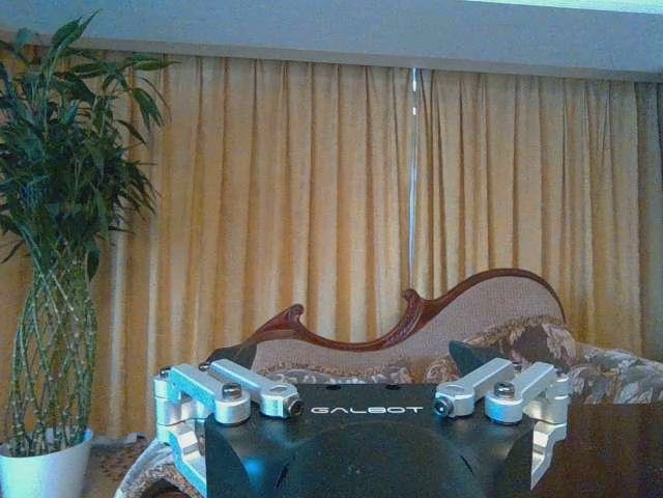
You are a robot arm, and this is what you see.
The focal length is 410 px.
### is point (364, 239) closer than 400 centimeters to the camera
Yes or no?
yes

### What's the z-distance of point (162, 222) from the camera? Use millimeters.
2388 millimeters

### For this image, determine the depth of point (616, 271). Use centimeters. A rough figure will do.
268 centimeters

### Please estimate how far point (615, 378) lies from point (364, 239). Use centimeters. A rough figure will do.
144 centimeters

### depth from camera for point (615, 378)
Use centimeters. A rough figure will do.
144 centimeters

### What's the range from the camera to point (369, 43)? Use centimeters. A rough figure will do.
219 centimeters

